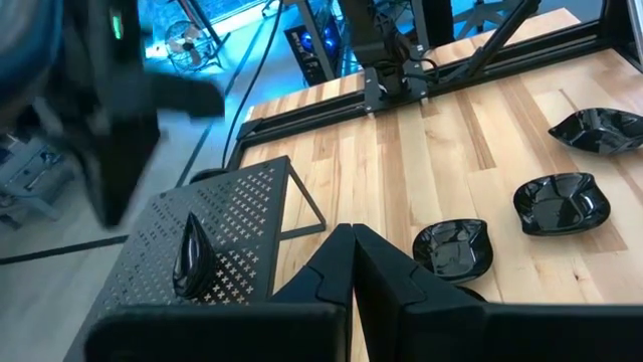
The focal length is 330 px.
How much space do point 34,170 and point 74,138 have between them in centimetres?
365.6

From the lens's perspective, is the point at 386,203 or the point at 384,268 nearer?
the point at 384,268

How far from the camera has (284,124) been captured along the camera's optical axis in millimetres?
772

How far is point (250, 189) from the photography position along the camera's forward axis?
401 millimetres

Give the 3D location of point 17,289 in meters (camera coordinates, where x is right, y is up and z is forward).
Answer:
(-2.145, -0.734, 2.261)

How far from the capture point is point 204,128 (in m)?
3.048

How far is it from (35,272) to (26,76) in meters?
2.970

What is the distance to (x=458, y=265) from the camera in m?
0.370

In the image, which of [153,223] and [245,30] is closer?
[153,223]

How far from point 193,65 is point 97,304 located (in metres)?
4.287

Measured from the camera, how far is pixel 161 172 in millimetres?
2769

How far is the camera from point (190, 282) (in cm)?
30.1

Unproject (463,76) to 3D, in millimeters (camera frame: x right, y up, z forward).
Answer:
(264, 202, 611)

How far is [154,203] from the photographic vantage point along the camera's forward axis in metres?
0.468

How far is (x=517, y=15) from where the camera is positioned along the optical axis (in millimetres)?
525

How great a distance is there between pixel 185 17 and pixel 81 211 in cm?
263.4

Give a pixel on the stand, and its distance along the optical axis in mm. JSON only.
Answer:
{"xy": [201, 231], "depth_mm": 342}

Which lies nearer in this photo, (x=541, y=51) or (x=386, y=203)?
(x=386, y=203)
